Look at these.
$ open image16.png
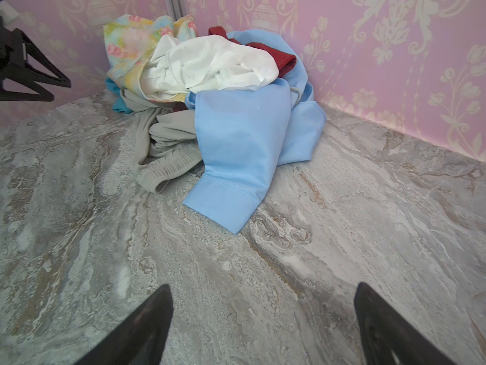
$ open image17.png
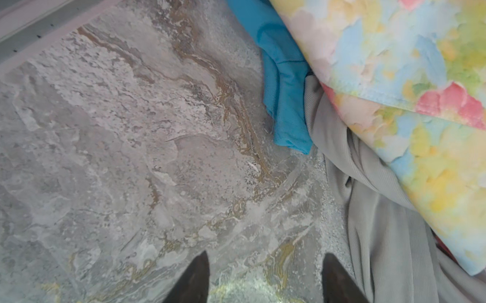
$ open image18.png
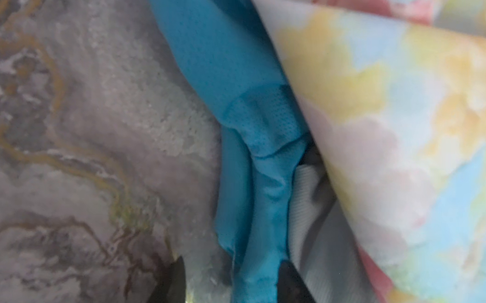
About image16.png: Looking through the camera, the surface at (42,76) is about 13 in away.
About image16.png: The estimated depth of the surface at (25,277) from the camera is 10 in.
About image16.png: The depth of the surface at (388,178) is 12 in.
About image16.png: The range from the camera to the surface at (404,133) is 16 in.
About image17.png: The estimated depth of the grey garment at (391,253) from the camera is 7 in.
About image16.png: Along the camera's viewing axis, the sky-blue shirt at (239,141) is 11 in out.
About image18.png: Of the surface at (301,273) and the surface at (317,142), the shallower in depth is the surface at (317,142).
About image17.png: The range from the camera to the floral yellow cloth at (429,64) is 5 in.
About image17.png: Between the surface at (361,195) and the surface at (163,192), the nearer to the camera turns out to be the surface at (163,192).
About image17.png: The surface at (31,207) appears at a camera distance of 5 in.
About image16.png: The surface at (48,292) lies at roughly 10 in from the camera.
